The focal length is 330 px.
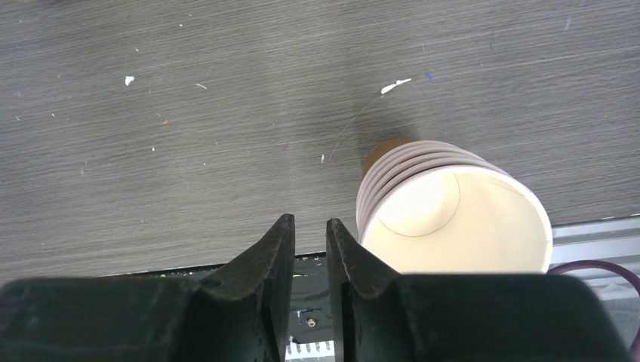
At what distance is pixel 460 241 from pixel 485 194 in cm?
4.2

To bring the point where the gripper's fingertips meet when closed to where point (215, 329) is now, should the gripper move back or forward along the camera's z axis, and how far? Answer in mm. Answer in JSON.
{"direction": "back", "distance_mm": 105}

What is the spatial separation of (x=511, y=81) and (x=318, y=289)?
0.872ft

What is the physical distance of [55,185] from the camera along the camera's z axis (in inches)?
12.55

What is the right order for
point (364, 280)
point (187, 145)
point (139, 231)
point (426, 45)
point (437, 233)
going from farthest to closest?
point (139, 231), point (187, 145), point (426, 45), point (437, 233), point (364, 280)

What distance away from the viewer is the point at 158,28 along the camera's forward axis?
0.271 m

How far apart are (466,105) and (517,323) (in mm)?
287

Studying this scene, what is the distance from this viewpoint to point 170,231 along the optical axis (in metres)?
0.330

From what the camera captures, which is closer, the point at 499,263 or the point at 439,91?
the point at 499,263

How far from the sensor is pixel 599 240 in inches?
12.49

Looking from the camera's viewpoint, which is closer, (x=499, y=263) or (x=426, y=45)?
(x=499, y=263)

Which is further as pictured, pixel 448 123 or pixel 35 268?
pixel 35 268

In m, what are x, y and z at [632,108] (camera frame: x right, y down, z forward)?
(0.272, -0.066, 0.278)

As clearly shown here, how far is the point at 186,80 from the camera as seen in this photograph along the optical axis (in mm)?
284

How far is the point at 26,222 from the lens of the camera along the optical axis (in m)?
0.333

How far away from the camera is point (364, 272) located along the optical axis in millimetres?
83

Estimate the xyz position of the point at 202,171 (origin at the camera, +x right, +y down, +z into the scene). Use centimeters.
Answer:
(-10.7, -1.3, 30.9)

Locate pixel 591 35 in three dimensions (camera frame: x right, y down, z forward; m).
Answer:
(0.223, -0.121, 0.262)

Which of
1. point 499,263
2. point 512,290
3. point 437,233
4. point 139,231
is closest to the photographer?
point 512,290

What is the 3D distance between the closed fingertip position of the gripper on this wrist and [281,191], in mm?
166

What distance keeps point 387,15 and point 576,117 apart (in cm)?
18.8

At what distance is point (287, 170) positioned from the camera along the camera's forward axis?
0.306 meters

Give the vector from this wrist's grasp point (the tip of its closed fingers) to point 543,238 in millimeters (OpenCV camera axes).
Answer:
(108, 7, 0)

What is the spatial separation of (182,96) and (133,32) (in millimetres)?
64

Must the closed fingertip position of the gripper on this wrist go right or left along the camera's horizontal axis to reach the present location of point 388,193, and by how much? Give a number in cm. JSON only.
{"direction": "right", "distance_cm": 3.8}

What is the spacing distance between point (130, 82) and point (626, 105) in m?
0.431

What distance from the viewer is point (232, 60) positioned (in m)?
0.277
